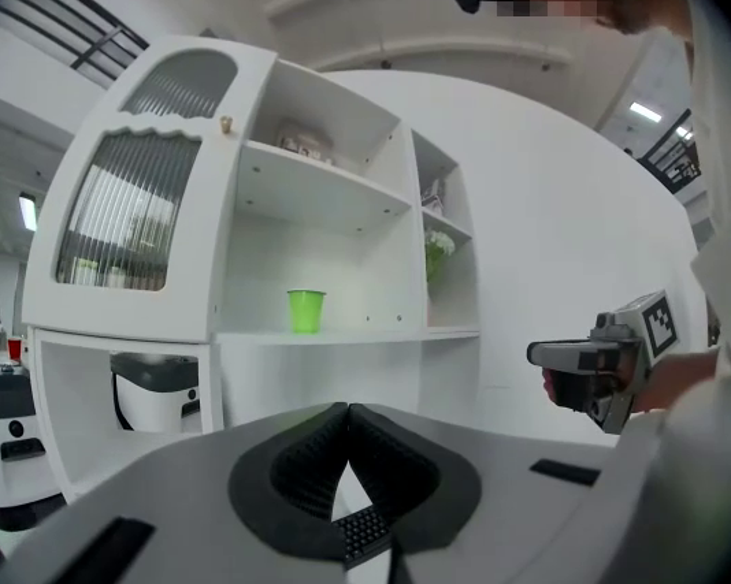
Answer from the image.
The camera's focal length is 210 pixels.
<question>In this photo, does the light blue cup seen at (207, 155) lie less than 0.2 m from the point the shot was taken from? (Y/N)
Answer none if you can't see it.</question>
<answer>none</answer>
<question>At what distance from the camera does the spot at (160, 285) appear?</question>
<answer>0.186 m</answer>
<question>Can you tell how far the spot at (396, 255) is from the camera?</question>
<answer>0.522 m</answer>
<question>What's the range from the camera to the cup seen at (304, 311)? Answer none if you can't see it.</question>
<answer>0.348 m</answer>
